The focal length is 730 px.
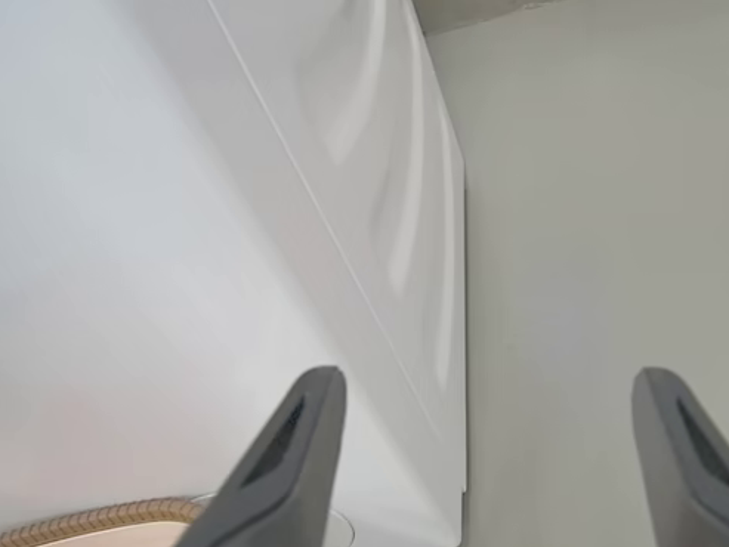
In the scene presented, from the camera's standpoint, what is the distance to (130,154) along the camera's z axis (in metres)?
0.259

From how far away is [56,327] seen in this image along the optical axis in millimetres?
324

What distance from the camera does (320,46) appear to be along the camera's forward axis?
1.262 feet

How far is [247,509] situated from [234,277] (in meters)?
0.217

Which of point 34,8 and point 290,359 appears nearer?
point 34,8

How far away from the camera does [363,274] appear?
375 mm

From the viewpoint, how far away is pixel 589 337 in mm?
567

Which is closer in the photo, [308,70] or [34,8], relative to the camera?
[34,8]

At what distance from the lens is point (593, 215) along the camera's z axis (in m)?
0.670

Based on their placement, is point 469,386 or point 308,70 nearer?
point 308,70

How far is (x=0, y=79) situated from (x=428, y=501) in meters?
0.294

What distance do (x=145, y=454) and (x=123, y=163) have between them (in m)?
0.185

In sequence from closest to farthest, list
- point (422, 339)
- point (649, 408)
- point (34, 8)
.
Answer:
point (649, 408) → point (34, 8) → point (422, 339)

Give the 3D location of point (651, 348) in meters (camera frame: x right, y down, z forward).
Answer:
(0.221, 0.057, 0.536)

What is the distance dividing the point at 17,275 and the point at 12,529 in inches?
8.66

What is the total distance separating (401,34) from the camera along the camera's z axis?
1.963 feet

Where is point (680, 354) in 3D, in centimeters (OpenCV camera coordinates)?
(23.8, 6.0, 52.1)

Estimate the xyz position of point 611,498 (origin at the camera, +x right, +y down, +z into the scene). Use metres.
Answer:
(0.164, 0.151, 0.461)

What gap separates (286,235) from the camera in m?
0.296

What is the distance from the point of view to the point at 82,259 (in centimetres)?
29.5

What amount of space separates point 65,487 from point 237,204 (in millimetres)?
236

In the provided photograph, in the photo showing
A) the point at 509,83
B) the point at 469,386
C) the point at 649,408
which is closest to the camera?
the point at 649,408

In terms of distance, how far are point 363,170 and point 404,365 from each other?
112 mm
